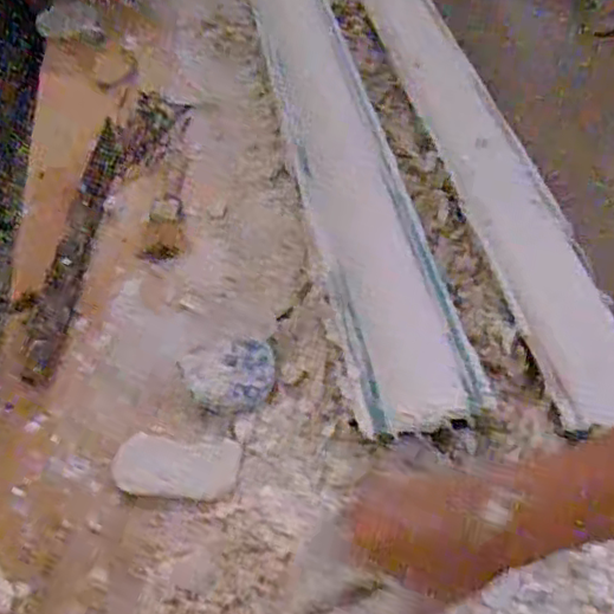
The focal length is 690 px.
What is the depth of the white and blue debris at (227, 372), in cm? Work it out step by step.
Edges: (180, 372), (276, 372)
Actual size ≈ 9.1 cm
Apparent size = 276 - 180 = 96 px
Distance from the camera = focal length · actual size / apparent size = 690 · 9.1 / 96 = 65.4 cm
